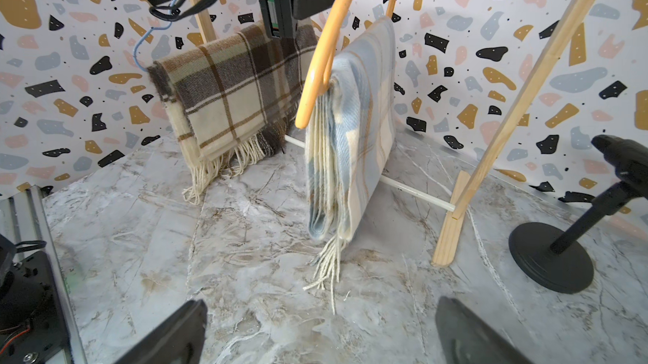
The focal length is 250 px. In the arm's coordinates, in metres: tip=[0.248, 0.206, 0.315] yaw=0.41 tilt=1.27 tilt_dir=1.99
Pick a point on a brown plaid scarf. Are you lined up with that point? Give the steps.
Brown plaid scarf: pixel (228, 90)
Going straight down, the gripper lands: below the picture
Error right in the picture ~ -0.185 m
Error up in the picture ~ 0.394 m
Picture right, in the arm's axes = (cos(yaw), sin(yaw)) = (cos(0.41), sin(0.41)) = (0.917, 0.399)
Picture up, in the arm's axes = (-sin(yaw), cos(yaw)) = (-0.399, 0.917)
Move = error right * picture right + error up * picture up = -0.185 * (0.917, 0.399) + 0.394 * (-0.399, 0.917) = (-0.327, 0.287) m
New position = tip + move = (0.248, 0.206) + (-0.327, 0.287) = (-0.079, 0.493) m
Distance to move = sqrt((-0.327)**2 + 0.287**2) = 0.435 m
Lined up (within 0.02 m)? 0.435 >= 0.02, so no
